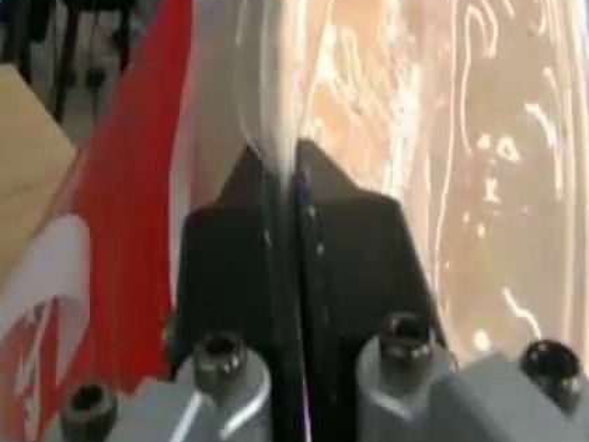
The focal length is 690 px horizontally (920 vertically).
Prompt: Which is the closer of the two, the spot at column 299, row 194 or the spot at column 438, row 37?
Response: The spot at column 299, row 194.

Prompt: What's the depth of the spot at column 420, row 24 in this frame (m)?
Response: 0.222 m.

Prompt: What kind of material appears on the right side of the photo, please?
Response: Shiny, clear plastic wrapping

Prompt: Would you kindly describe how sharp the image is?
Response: Somewhat blurry

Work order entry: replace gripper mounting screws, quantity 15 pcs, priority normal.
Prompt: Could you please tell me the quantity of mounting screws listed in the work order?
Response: 15 pcs

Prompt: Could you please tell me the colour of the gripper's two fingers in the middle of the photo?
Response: The gripper's fingers are black.

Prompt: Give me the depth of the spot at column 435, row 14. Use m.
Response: 0.224 m.

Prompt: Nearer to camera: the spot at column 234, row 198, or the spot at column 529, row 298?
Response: The spot at column 234, row 198.

